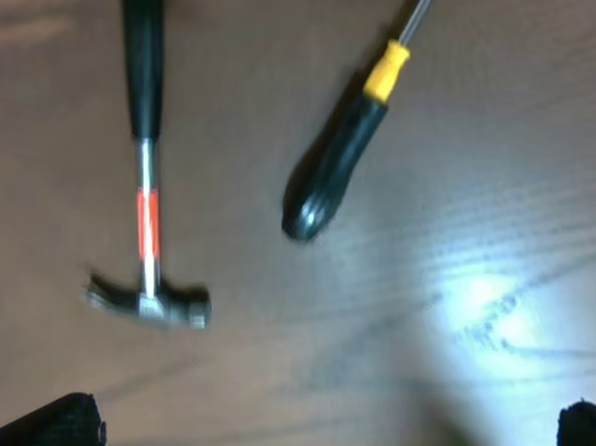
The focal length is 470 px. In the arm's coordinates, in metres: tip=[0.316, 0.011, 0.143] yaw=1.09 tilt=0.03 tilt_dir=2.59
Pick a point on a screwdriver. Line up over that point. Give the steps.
Screwdriver: pixel (315, 197)
Going straight down, the gripper lands at: (330, 207)
Error right in the image ≈ -0.007 m
Error up in the image ≈ 0.004 m
Image right, in the arm's axes = (cos(yaw), sin(yaw)) = (cos(1.09), sin(1.09)) = (0.462, 0.887)
Image up, in the arm's axes = (-sin(yaw), cos(yaw)) = (-0.887, 0.462)
Move = error right × image right + error up × image up = -0.007 × (0.462, 0.887) + 0.004 × (-0.887, 0.462) = (-0.007, -0.004) m
Target = tip + move = (0.316, 0.011) + (-0.007, -0.004) = (0.309, 0.007) m
Distance to move = √((-0.007)² + (-0.004)²) = 0.008 m
Lined up before moving (within 0.02 m)? 0.008 < 0.02, so yes
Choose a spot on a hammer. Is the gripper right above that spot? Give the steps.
Hammer: pixel (173, 307)
Going straight down, the gripper lands at: (330, 207)
Error right in the image ≈ -0.085 m
Error up in the image ≈ -0.061 m
Image right, in the arm's axes = (cos(yaw), sin(yaw)) = (cos(1.09), sin(1.09)) = (0.462, 0.887)
Image up, in the arm's axes = (-sin(yaw), cos(yaw)) = (-0.887, 0.462)
Move = error right × image right + error up × image up = -0.085 × (0.462, 0.887) + (-0.061) × (-0.887, 0.462) = (0.015, -0.104) m
Target = tip + move = (0.316, 0.011) + (0.015, -0.104) = (0.331, -0.093) m
Distance to move = √(0.015² + (-0.104)²) = 0.105 m
Lined up (within 0.02 m)? 0.105 ≥ 0.02, so no
